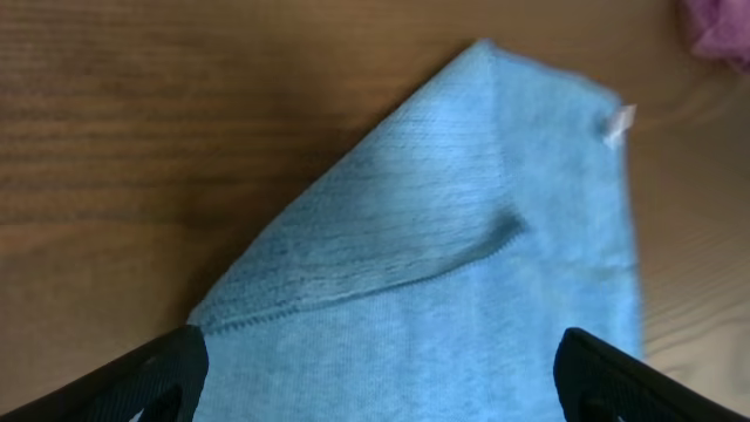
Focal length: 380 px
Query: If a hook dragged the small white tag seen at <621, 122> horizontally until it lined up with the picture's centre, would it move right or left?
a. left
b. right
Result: a
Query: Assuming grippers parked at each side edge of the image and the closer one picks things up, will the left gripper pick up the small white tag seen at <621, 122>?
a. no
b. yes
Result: a
